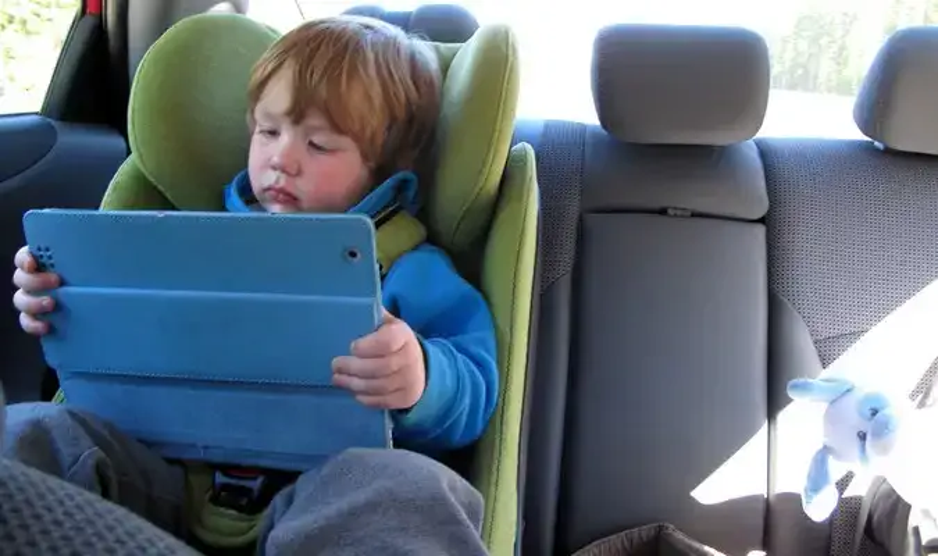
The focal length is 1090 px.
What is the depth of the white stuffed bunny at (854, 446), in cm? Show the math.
Edge pixels: (804, 475), (937, 475)
Actual span ~ 16.8 cm
Span in pixels = 937 - 804 = 133 px
Depth = focal length * actual span / span in pixels = 1090 * 16.8 / 133 = 137.7 cm
